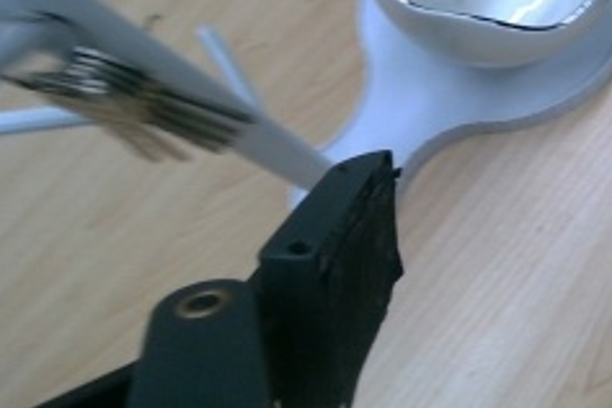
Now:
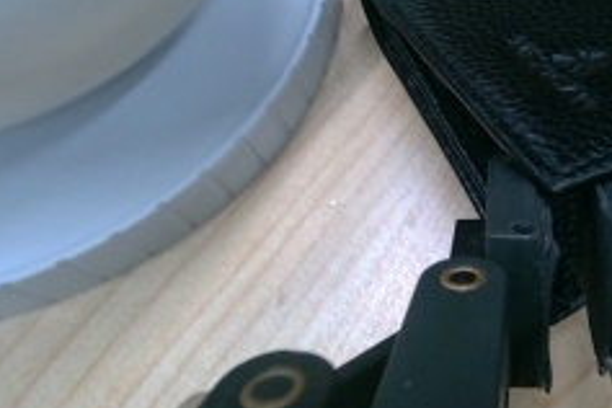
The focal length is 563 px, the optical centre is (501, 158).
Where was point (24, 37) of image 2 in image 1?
[577, 29]
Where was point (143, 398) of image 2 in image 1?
[573, 161]
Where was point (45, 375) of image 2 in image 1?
[537, 151]
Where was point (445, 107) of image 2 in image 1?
out of view
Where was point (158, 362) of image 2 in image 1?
[577, 149]
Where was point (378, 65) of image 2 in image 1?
out of view
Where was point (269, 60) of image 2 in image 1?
out of view
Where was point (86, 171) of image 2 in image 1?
[549, 76]
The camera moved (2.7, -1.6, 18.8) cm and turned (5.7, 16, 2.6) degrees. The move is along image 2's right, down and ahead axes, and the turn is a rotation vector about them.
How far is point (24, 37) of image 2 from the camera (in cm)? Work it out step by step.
Same point in image 1: (577, 29)
Lens distortion: small
With the camera's turn undone = (577, 29) rotated by (-5.7, -16, -2.6) degrees = (414, 87)
Parallax in x = 414 − 24 = 390 px
Pixels from centre = 414 − 501 = -87 px
Depth = (focal length × move right − pixels from centre × move ahead) ÷ parallax = (563 × 2.7 − (-87) × 18.8) ÷ 390 = (1520.1 − (-1635.6)) ÷ 390 = 3155.7 ÷ 390 = 8.1 cm
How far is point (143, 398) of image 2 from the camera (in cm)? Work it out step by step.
Same point in image 1: (573, 161)
Lens distortion: small
With the camera's turn undone = (573, 161) rotated by (-5.7, -16, -2.6) degrees = (416, 218)
Parallax in x = 416 − 143 = 273 px
Pixels from centre = 416 − 501 = -85 px
Depth = (focal length × move right − pixels from centre × move ahead) ÷ parallax = (563 × 2.7 − (-85) × 18.8) ÷ 273 = (1520.1 − (-1598)) ÷ 273 = 3118.1 ÷ 273 = 11.4 cm
